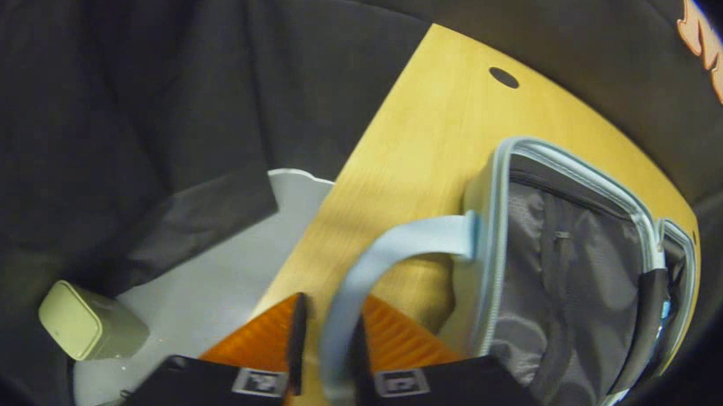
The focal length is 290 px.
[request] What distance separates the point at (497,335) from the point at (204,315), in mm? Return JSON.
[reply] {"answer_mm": 643}
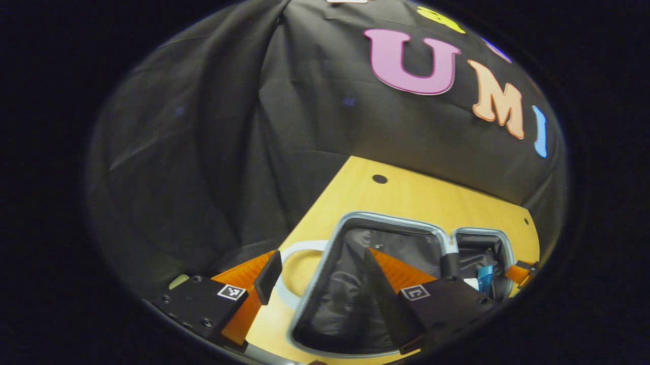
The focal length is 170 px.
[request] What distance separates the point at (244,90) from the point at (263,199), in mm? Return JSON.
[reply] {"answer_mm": 521}
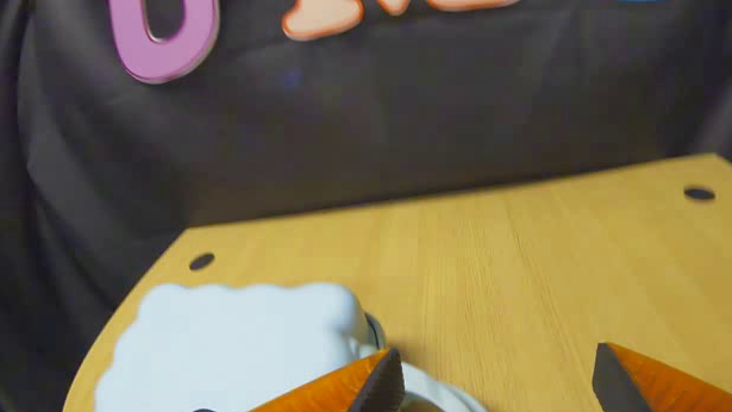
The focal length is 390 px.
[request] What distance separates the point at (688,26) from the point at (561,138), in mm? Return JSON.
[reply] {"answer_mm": 352}
